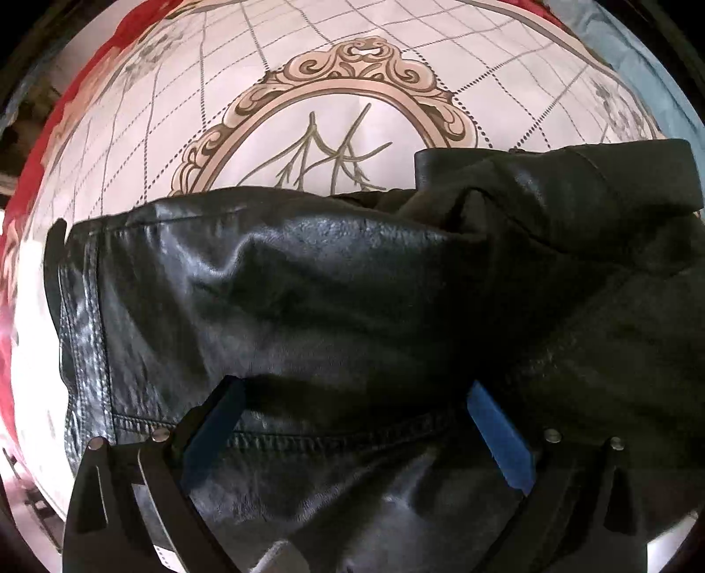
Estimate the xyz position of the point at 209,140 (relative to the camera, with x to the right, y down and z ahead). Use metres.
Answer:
(-0.093, -0.101, 0.131)

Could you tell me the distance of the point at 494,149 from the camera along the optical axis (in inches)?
5.00

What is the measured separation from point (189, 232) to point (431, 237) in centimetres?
10.5

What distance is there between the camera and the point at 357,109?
130mm

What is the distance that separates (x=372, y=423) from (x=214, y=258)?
9.7 centimetres

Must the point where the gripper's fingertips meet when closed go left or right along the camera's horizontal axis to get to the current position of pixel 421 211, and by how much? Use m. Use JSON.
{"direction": "right", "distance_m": 0.027}

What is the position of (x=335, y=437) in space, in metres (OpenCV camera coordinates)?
(-0.009, 0.058, 0.105)

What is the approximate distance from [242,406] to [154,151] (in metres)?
0.185

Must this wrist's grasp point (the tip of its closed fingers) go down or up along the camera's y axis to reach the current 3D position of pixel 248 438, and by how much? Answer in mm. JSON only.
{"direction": "down", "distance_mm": 27}

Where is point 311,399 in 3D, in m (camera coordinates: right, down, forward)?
(-0.018, 0.040, 0.104)

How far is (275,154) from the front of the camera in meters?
0.128

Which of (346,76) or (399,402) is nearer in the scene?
(399,402)

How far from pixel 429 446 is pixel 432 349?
0.150 feet

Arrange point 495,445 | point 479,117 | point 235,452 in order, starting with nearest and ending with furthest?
1. point 495,445
2. point 235,452
3. point 479,117

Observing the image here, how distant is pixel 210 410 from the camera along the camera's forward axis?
0.077 meters

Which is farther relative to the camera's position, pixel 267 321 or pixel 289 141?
pixel 289 141

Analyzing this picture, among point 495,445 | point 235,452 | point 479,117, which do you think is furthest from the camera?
point 479,117

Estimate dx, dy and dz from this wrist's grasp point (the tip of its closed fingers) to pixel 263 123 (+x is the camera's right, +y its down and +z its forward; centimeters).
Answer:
(-5.5, -14.1, 0.0)

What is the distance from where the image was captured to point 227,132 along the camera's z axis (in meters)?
0.131

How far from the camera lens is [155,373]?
0.103 m

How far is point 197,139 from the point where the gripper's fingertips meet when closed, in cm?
17.4

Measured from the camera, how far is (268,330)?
0.346 feet

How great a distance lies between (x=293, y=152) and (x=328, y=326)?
0.096 m

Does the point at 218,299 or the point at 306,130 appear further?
the point at 306,130

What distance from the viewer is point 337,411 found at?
105 millimetres

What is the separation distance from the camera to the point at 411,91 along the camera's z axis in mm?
131

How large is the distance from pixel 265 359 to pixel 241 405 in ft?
0.074
